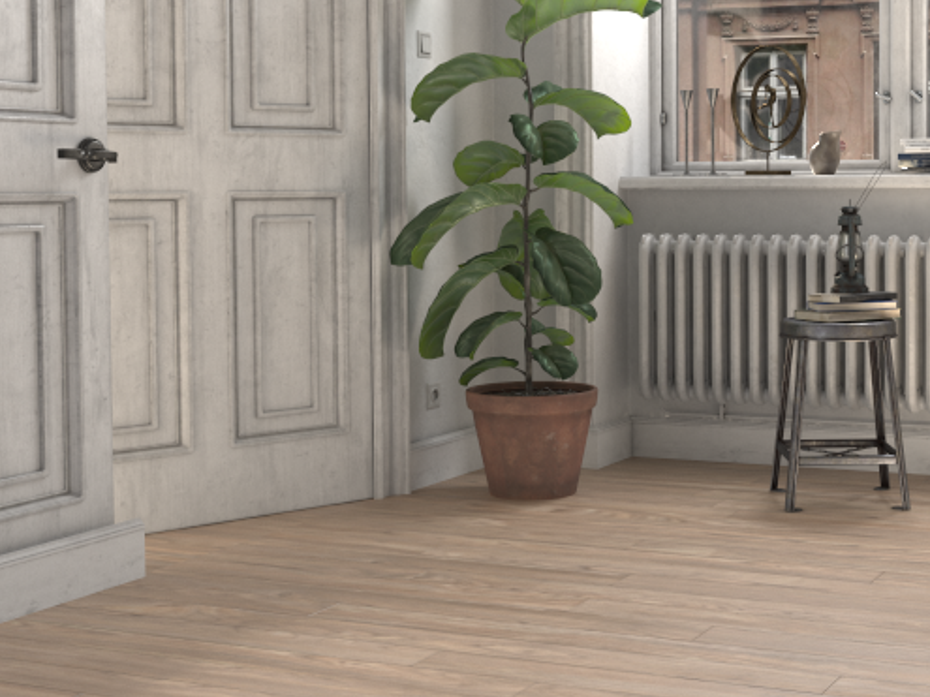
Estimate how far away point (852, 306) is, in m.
4.809
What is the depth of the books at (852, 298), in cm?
482.3
